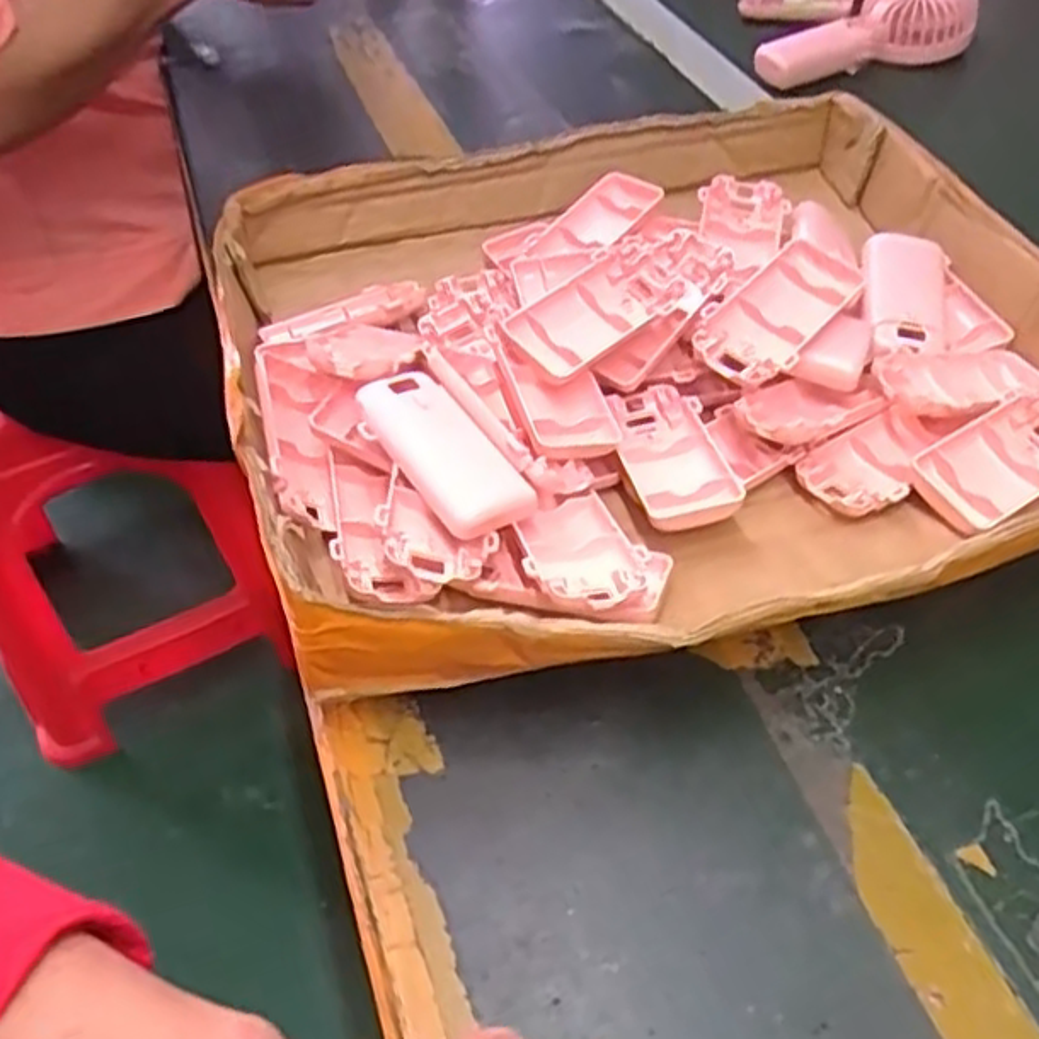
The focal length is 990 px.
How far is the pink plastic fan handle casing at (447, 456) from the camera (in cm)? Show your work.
Endpoints: (376, 381), (504, 526)
Actual span ≈ 8.5 cm
Span in pixels = sqrt((504 - 376)^2 + (526 - 381)^2) = 193 px
Depth = focal length * actual span / span in pixels = 990 * 8.5 / 193 = 43.6 cm
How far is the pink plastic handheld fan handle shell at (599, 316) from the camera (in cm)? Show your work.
Endpoints: (523, 356), (696, 240)
Actual span ≈ 10.6 cm
Span in pixels = sqrt((696 - 523)^2 + (356 - 240)^2) = 208 px
Depth = focal length * actual span / span in pixels = 990 * 10.6 / 208 = 50.5 cm
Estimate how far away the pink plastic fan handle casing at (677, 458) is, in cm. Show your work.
Endpoints: (637, 393), (708, 525)
Actual span ≈ 7.2 cm
Span in pixels = sqrt((708 - 637)^2 + (525 - 393)^2) = 150 px
Depth = focal length * actual span / span in pixels = 990 * 7.2 / 150 = 47.5 cm
